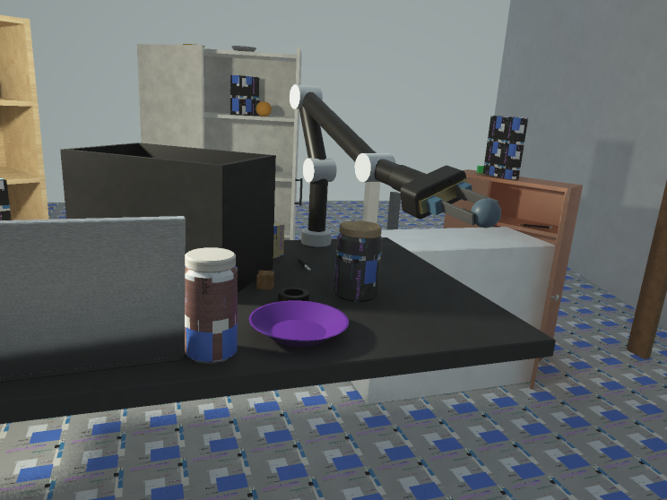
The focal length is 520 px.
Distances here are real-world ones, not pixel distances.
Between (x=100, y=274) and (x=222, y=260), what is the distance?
13.4 centimetres

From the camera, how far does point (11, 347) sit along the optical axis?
56.4cm

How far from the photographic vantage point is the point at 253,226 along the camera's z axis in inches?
35.97

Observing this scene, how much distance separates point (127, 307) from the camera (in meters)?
0.59

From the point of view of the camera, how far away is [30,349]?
1.881 ft

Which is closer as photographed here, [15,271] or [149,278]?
[15,271]

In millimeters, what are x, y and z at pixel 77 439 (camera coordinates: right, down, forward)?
(-809, 599, 1643)

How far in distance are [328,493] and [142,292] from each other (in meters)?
1.12

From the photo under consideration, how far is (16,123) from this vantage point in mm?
1830

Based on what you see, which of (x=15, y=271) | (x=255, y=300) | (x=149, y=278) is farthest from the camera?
(x=255, y=300)

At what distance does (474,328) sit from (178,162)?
1.709ft

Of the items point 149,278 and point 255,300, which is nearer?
point 149,278

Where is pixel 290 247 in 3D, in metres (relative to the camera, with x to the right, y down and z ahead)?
(-0.096, -0.005, 1.184)

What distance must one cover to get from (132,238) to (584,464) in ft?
5.48

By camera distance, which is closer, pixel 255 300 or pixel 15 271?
pixel 15 271

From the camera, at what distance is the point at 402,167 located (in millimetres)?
906

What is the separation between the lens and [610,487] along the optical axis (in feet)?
5.18

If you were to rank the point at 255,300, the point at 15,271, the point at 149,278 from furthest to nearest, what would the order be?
the point at 255,300, the point at 149,278, the point at 15,271

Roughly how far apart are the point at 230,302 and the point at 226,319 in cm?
2.2

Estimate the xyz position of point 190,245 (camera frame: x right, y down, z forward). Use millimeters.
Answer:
(-228, -8, 833)

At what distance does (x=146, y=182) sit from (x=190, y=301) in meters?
0.29

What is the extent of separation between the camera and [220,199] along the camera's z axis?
0.80 metres

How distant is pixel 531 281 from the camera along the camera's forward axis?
2019 mm
